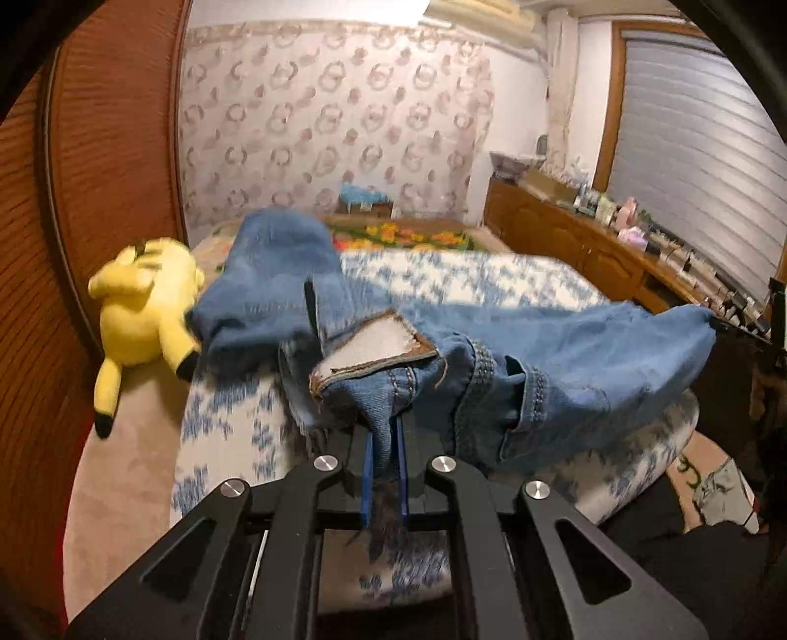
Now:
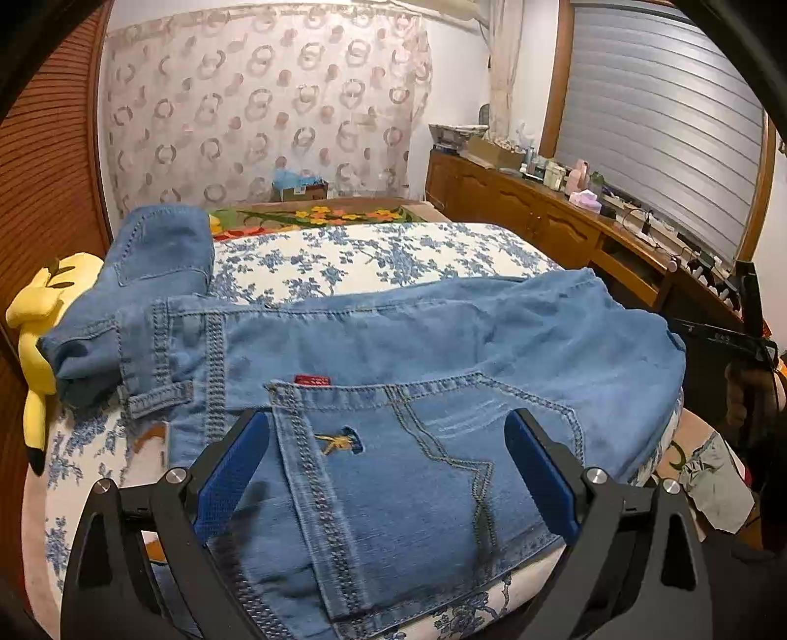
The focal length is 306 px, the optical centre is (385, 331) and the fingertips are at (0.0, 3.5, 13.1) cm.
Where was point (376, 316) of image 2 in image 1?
[489, 327]
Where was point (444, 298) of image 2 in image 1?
[530, 317]
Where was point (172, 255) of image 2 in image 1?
[308, 259]
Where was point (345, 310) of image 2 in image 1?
[469, 321]
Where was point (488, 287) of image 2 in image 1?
[557, 313]
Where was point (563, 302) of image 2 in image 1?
[610, 323]
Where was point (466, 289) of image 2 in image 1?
[542, 313]
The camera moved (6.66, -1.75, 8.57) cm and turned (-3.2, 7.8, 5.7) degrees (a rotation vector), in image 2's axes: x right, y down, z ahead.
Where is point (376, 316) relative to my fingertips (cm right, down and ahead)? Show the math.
In image 1: (489, 327)
Lens distortion: too large to triangulate
Depth ~ 22.0 cm
Right of the camera = (x - centre x) * depth / focal length = (376 - 385) * 22.0 / 306 = -0.6 cm
Down from the camera = (y - centre y) * depth / focal length = (316 - 331) * 22.0 / 306 = -1.1 cm
From the fingertips = (right, down, depth) - fingertips = (-0.6, -1.1, 22.0) - (0.0, 3.5, 13.1) = (-0.6, -4.6, 8.9) cm
Between the fingers? no
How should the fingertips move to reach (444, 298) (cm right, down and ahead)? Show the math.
In image 1: (530, 317)
Lens distortion: too large to triangulate
Depth ~ 26.2 cm
Right of the camera ~ 5.2 cm
Down from the camera ~ -2.9 cm
From the fingertips = (right, down, depth) - fingertips = (5.2, -2.9, 26.2) - (0.0, 3.5, 13.1) = (5.2, -6.4, 13.1) cm
Between the fingers? no
